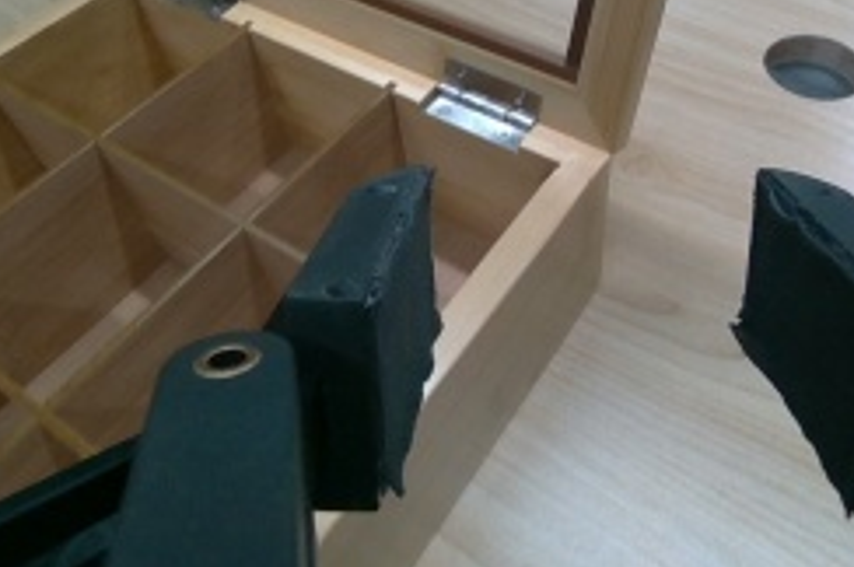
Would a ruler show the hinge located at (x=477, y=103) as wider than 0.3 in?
Yes.
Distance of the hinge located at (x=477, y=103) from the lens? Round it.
About 10 in.
